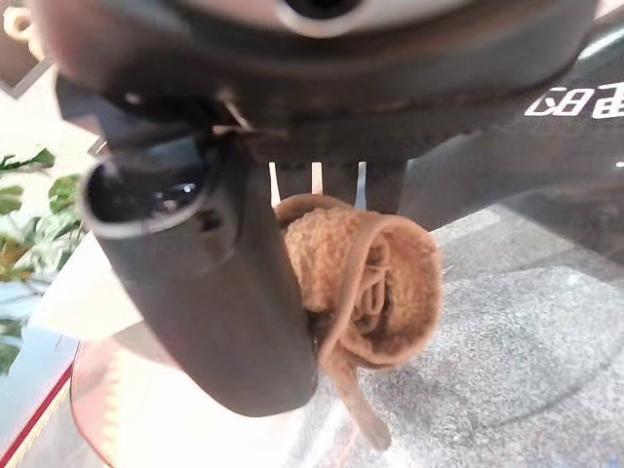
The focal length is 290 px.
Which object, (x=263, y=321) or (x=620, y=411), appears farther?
(x=620, y=411)

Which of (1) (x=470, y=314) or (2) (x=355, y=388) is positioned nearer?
(2) (x=355, y=388)

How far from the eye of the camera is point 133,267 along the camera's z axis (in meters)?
0.062

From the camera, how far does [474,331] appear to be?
445 millimetres

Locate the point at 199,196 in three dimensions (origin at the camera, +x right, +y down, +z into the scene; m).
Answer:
(-0.023, -0.009, 0.059)

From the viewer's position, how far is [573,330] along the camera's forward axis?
1.241 feet

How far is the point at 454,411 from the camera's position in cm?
40.0

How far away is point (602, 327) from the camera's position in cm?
36.2

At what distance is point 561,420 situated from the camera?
0.338 m

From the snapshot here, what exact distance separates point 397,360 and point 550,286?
17.53 inches

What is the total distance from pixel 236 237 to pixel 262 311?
23mm

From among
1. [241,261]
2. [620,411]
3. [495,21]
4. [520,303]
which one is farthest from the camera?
[520,303]

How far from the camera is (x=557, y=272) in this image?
426 millimetres

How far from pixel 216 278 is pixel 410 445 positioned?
1.490 ft

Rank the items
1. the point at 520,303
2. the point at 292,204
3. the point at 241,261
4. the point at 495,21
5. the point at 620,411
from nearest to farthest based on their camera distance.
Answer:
1. the point at 495,21
2. the point at 241,261
3. the point at 292,204
4. the point at 620,411
5. the point at 520,303

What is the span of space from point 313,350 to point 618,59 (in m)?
0.237

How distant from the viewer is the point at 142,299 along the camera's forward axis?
0.068 m

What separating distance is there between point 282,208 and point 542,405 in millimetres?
437

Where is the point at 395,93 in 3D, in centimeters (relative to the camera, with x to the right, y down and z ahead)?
(1.4, -2.6, 5.1)

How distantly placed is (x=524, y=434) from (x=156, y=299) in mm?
456

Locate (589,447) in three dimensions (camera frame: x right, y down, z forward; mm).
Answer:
(298, 219, 311)

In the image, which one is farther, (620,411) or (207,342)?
(620,411)

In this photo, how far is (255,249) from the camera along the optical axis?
69mm
